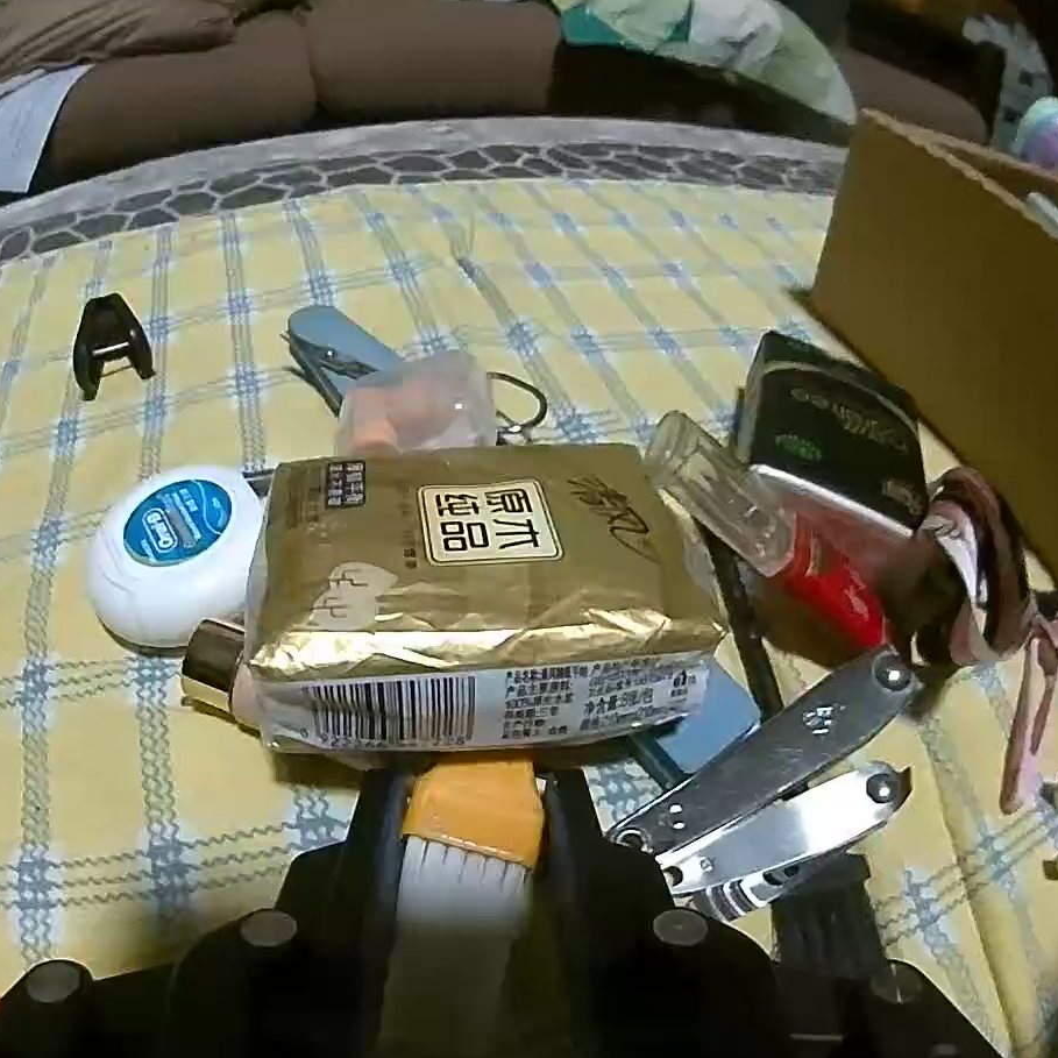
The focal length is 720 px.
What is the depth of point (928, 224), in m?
0.173
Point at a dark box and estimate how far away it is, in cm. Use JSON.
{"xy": [826, 418], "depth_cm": 15.9}
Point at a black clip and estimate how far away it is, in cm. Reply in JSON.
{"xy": [111, 336], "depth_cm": 19.3}
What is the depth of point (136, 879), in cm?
11.4
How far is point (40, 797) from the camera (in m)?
0.121
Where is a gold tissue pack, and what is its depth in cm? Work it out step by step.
Position in the image: (477, 582)
Edges: (247, 619), (709, 581)
Apparent size = √((709 − 247)² + (619 − 581)²) = 464 px
Real size ≈ 7.4 cm
Depth = focal length × real size ÷ apparent size = 720 × 7.4 ÷ 464 = 11.5 cm
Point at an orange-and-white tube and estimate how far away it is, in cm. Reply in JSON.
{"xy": [470, 850], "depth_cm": 10.5}
